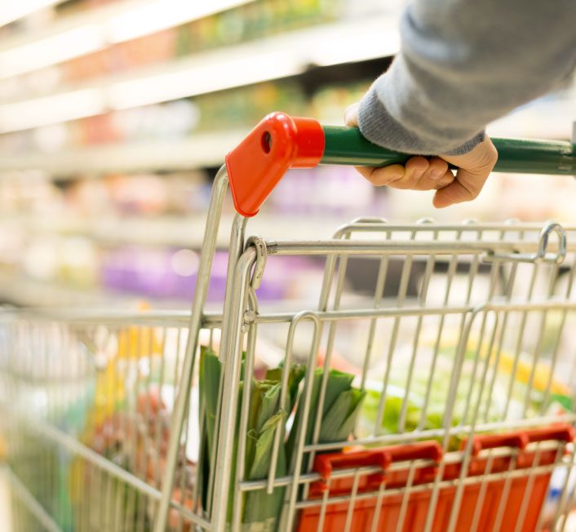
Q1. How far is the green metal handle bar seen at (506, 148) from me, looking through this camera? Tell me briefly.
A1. Roughly 80.7cm from the viewpoint.

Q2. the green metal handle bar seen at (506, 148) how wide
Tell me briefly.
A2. 2.5cm, roughly.

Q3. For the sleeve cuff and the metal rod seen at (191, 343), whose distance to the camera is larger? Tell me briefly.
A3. Looks like the metal rod.

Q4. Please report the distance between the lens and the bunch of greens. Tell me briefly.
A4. Its depth is about 78.1cm.

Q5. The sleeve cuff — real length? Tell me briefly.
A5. Around 8.7cm long.

